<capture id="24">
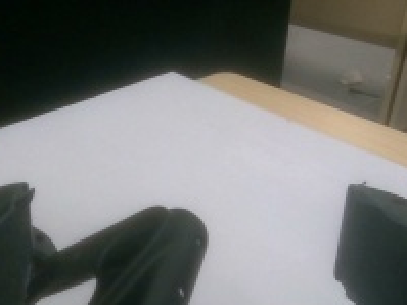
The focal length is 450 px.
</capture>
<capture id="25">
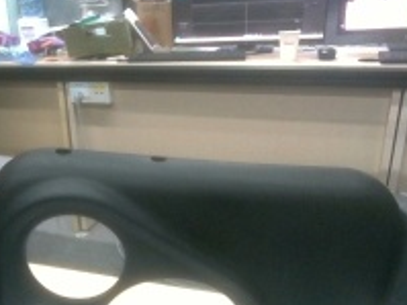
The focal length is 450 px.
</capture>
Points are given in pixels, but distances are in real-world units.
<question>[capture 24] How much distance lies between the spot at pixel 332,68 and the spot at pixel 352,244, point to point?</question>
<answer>About 243.4 cm</answer>
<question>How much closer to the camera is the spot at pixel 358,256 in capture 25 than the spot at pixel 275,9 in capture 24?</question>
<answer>133.7 cm</answer>
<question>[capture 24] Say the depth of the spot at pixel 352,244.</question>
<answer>About 9.9 cm</answer>
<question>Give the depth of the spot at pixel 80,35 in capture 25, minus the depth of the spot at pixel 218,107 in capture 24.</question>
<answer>121.0 cm</answer>
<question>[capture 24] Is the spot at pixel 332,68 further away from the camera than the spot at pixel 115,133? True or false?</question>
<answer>True</answer>
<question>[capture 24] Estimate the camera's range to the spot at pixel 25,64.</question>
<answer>About 114.0 cm</answer>
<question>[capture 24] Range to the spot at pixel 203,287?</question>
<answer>About 27.8 cm</answer>
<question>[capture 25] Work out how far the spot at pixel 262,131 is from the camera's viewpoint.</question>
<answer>About 162.9 cm</answer>
